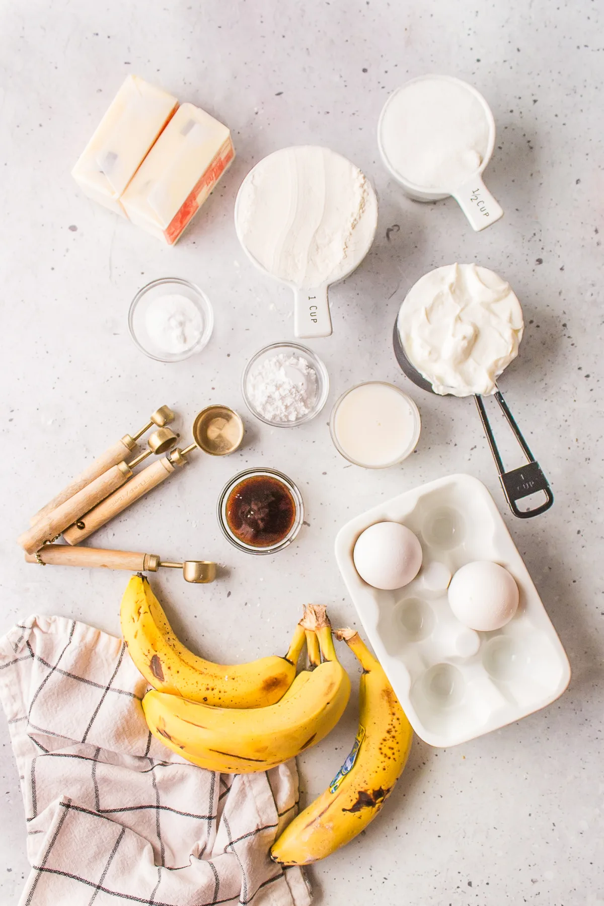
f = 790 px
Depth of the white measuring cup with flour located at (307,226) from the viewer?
Relative to the camera, the white measuring cup with flour located at (307,226) sits at a depth of 20.6 in.
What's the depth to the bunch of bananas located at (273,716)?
The scene depth at the bunch of bananas located at (273,716) is 20.3 in.
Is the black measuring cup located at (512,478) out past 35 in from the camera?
No.
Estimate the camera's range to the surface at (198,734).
The surface at (198,734) lies at roughly 20.0 in from the camera.
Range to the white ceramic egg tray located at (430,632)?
Along the camera's viewing axis, the white ceramic egg tray located at (430,632) is 21.0 in out.
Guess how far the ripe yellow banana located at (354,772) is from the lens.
The distance between the camera and the ripe yellow banana located at (354,772) comes out to 21.4 in.
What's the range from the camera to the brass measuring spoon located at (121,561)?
Relative to the camera, the brass measuring spoon located at (121,561) sits at a depth of 22.1 in.
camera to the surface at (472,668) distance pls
The image puts the surface at (472,668) at a depth of 20.7 in.
